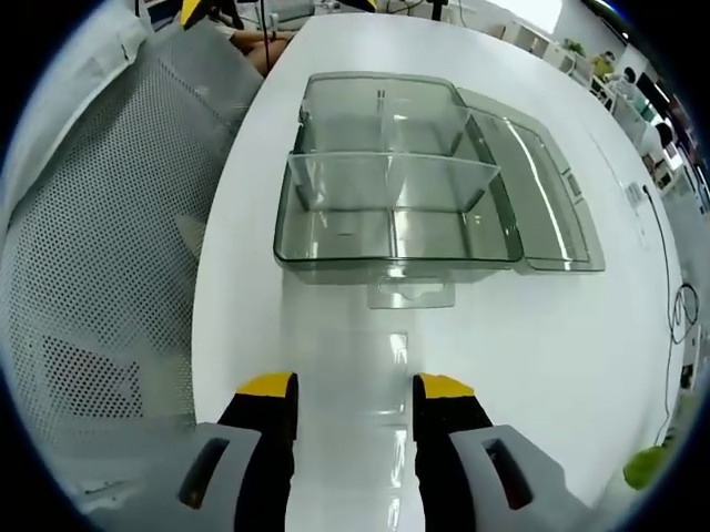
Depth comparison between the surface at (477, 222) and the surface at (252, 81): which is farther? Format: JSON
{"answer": "surface at (252, 81)"}

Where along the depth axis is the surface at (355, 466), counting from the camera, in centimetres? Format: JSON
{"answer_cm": 10.6}

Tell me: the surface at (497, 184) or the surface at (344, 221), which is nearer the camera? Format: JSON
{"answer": "surface at (497, 184)"}

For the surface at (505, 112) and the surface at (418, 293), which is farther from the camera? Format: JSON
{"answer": "surface at (505, 112)"}

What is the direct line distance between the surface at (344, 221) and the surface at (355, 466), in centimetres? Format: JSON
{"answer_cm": 15.6}

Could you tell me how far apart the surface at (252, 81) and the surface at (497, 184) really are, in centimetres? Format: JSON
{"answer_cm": 31.1}

